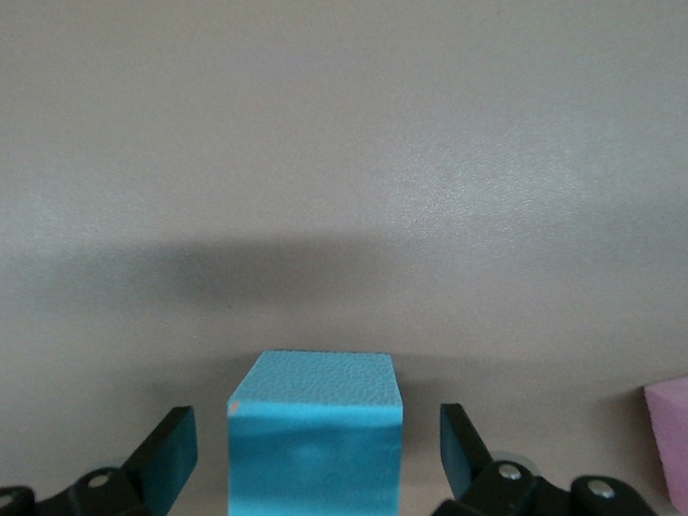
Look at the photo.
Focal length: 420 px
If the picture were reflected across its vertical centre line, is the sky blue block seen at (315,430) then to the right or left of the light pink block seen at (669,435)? Right
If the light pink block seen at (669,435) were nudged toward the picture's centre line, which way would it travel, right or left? Left
